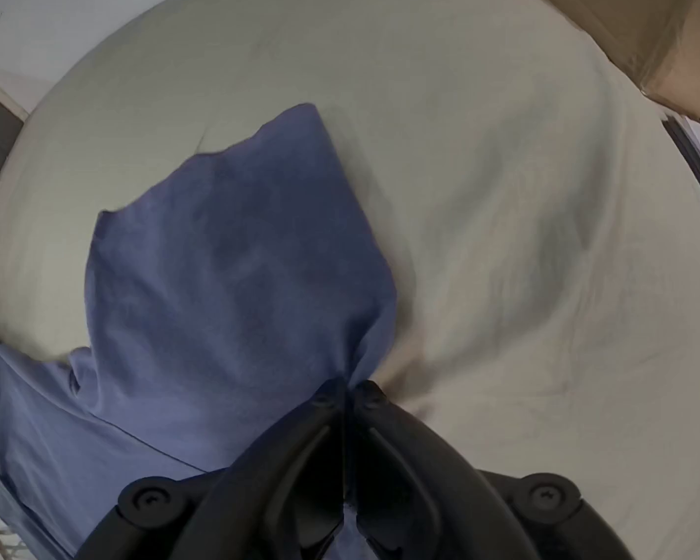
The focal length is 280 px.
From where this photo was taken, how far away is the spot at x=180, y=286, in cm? 12.9 cm or so.
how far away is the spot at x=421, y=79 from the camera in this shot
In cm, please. The camera is 14.1 cm from the spot at x=421, y=79.
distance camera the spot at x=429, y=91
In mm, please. Estimated at 137 mm.
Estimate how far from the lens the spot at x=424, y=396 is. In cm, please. About 10.1 cm from the camera.
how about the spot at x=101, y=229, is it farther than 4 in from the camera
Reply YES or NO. YES
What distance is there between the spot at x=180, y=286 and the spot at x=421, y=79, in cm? They're about 18.4 cm apart.
